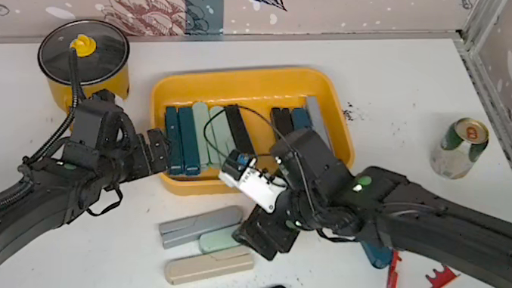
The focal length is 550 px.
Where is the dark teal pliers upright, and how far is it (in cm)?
(175, 115), 106.9 cm
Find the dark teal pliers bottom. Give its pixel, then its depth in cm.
(187, 119), 106.4 cm
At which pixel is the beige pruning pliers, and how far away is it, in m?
(181, 269), 0.888 m
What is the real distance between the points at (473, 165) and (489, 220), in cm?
49.7
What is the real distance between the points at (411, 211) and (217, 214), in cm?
44.5
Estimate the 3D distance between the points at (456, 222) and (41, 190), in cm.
43.5
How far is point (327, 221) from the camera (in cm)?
64.0
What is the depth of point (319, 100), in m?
1.079
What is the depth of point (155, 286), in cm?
88.8
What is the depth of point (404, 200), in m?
0.587
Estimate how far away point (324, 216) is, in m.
0.639
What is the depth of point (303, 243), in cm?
76.2
